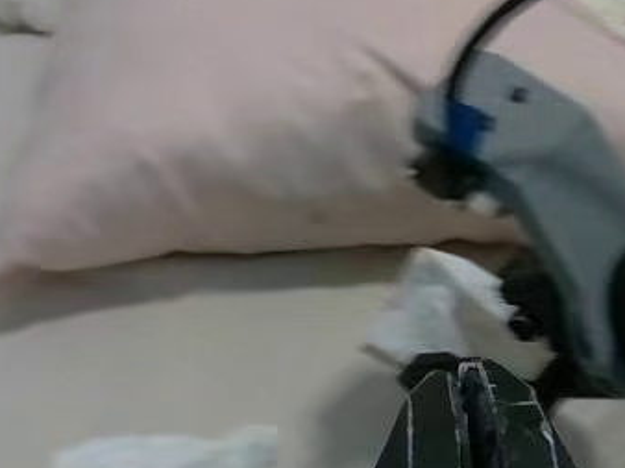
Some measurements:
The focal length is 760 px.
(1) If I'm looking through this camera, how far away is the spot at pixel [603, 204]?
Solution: Depth: 23.7 cm.
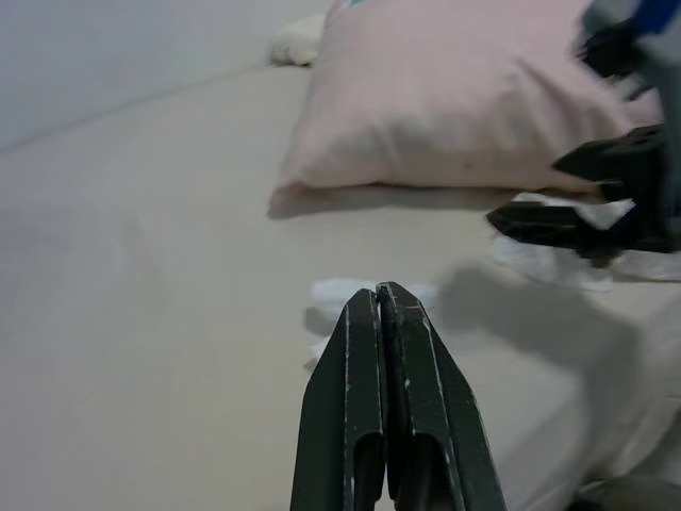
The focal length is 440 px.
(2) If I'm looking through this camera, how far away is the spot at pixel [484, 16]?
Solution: Depth: 36.5 cm.
